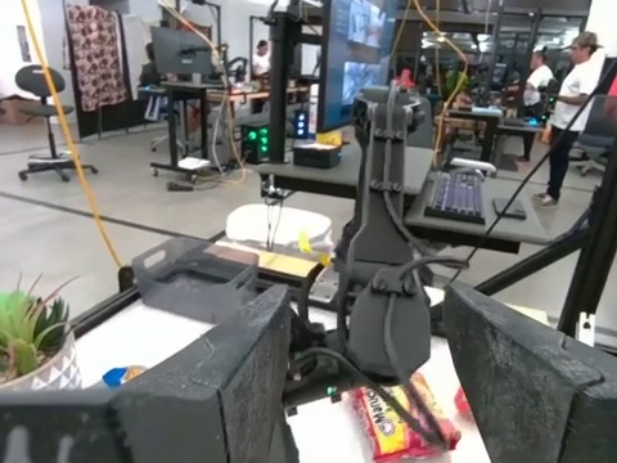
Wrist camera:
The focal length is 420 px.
Relative to the camera, the point at 142,192 sits at a depth of 3.92 m.
Relative to the camera, the point at 198,117 sits at a depth of 4.62 m.
Relative to the camera, the point at 302,373 sits at a depth of 0.35 m.
Relative to the camera, the point at 16,272 sits at a depth of 2.57 m.
Relative to the camera, the point at 215,331 sits at a depth of 0.08 m.
